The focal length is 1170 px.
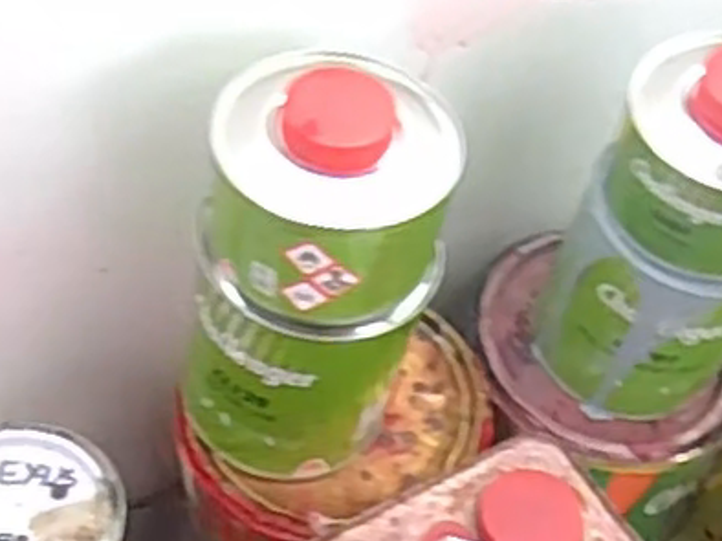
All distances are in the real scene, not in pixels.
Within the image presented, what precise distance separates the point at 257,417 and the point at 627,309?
0.19 m

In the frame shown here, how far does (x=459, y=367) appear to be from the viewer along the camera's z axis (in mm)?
641

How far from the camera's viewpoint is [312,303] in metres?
0.48

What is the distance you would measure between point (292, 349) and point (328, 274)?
0.06 m

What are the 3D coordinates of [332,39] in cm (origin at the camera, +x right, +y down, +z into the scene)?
(-1.4, -11.0, 56.0)

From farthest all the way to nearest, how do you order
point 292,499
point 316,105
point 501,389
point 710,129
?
point 501,389
point 292,499
point 710,129
point 316,105

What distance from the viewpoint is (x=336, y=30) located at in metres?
0.56

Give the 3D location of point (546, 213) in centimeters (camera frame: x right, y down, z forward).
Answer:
(11.1, -3.4, 70.1)

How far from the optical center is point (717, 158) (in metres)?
0.54

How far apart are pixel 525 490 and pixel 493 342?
0.14 metres

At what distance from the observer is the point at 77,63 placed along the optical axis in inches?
20.82

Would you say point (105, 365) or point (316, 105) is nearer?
point (316, 105)

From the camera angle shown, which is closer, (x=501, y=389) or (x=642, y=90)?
(x=642, y=90)

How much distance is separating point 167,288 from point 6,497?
13.1 centimetres

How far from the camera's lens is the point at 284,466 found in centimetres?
59.3

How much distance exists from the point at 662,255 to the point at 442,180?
0.466ft

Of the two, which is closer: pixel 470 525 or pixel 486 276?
pixel 470 525

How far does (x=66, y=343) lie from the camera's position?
62.3 cm

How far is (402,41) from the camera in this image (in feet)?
1.88

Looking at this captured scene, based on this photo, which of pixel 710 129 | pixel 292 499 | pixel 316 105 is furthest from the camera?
pixel 292 499

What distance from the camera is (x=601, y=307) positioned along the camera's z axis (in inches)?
23.75

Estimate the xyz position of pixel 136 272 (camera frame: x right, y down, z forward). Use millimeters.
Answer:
(-115, 1, 597)

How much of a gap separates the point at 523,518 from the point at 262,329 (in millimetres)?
149
